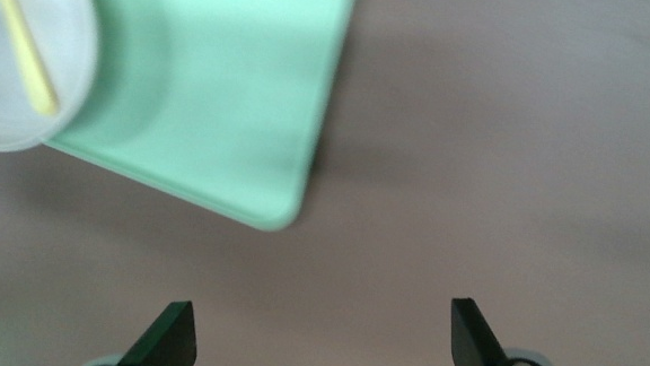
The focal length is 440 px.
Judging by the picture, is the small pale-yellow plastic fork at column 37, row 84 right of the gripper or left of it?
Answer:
left
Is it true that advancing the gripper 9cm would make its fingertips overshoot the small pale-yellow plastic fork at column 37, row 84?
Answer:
Nope
